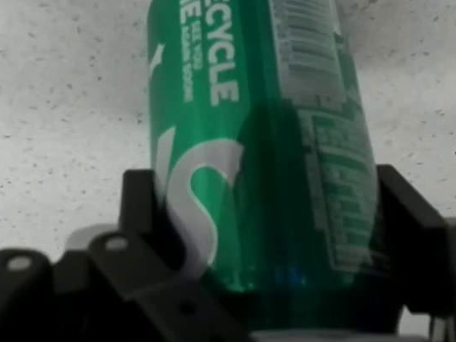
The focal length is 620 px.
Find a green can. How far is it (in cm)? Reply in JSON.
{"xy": [263, 83], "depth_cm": 14.6}
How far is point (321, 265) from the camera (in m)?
0.13
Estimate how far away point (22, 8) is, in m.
0.21
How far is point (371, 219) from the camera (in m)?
0.14
